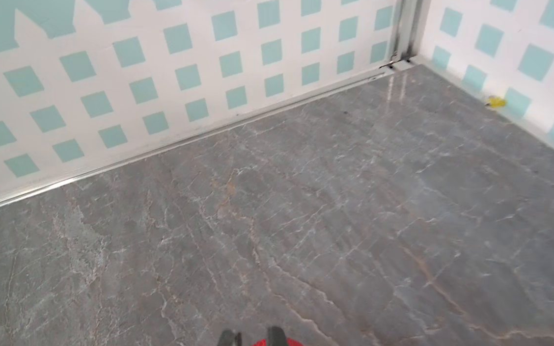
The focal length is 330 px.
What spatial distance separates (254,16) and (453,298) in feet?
1.161

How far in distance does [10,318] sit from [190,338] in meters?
0.158

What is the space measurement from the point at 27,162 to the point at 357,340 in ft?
1.453

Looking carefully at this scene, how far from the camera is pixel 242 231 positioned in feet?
0.988

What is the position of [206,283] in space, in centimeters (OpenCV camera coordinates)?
(-5.9, 8.5, 27.0)

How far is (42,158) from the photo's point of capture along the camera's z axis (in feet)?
1.374

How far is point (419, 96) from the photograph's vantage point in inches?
16.24

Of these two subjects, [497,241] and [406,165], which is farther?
[406,165]

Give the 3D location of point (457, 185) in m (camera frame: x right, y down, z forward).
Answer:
(0.165, 0.010, 0.319)

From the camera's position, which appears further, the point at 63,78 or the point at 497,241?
the point at 63,78

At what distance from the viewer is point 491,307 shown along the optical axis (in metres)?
0.245

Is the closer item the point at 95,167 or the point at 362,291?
the point at 362,291

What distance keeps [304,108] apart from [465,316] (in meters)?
0.263

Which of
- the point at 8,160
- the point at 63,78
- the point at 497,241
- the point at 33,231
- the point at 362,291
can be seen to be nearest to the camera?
the point at 362,291

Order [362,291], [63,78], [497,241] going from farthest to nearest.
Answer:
[63,78]
[497,241]
[362,291]

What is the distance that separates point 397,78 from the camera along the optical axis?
1.449 ft

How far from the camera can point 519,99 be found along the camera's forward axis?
403mm

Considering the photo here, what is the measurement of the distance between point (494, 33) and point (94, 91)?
1.592 ft

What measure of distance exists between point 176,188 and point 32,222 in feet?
0.498

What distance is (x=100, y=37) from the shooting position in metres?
0.359

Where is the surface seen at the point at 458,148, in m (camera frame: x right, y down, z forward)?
(0.182, -0.024, 0.349)

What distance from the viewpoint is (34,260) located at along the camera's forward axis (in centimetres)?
29.6

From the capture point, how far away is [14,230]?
32.1cm
